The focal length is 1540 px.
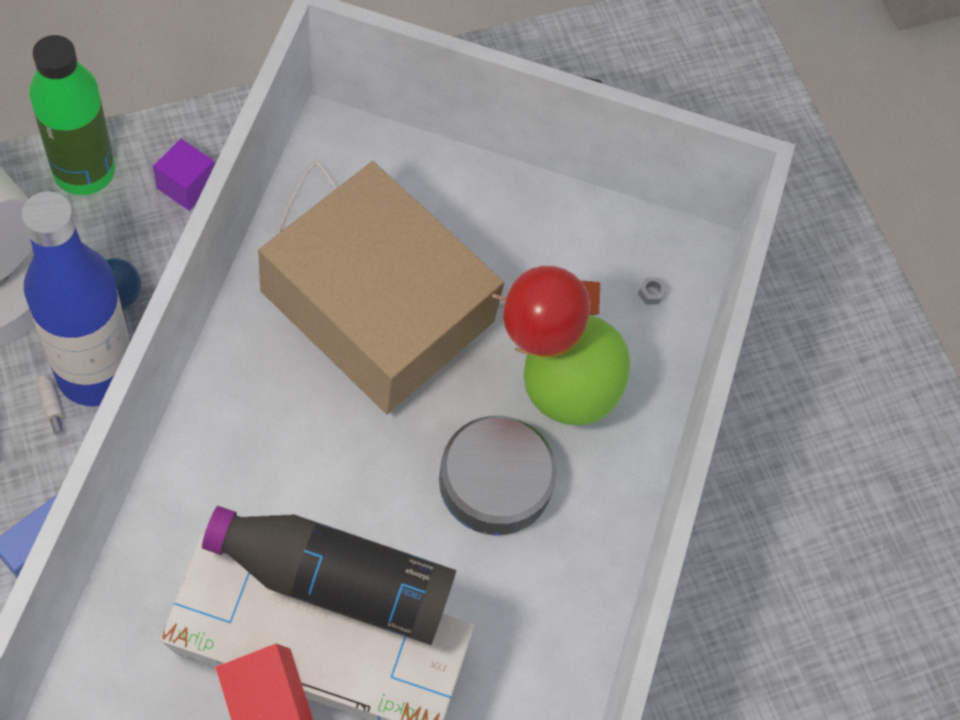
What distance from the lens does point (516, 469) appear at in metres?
1.120

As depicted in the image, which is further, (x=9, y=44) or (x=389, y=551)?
(x=9, y=44)

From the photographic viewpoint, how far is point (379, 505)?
1.135m

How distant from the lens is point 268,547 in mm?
975

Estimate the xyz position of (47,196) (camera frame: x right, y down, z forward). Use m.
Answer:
(-0.271, -0.102, 0.963)

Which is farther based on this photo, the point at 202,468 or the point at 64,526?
the point at 202,468

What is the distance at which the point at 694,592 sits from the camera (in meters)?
1.132

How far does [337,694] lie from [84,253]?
0.333 meters

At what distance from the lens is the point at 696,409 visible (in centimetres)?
113.4

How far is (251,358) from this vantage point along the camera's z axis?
1.178 m

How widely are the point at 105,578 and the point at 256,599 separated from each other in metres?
0.139

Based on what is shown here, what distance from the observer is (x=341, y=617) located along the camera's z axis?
101.8cm

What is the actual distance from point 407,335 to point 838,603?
37.6 cm

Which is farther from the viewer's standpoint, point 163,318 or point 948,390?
point 948,390

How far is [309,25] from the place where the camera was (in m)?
1.207

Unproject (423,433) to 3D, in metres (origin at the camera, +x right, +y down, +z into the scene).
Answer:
(-0.043, 0.056, 1.164)

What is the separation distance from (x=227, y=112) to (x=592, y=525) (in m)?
0.461
